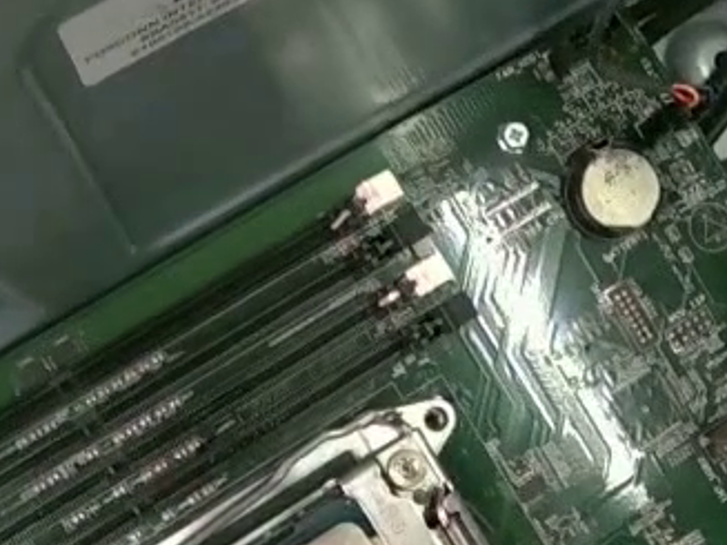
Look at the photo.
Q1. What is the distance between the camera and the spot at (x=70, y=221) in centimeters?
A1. Around 14.1 cm.

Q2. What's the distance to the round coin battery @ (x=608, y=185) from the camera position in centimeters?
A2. Around 21.1 cm.

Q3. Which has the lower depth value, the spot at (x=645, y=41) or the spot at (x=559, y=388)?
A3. It looks like the spot at (x=559, y=388) is nearer.

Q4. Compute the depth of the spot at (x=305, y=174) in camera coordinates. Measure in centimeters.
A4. The camera is 19.5 cm from the spot at (x=305, y=174).

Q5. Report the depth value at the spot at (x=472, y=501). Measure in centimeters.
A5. Estimated at 20.0 cm.

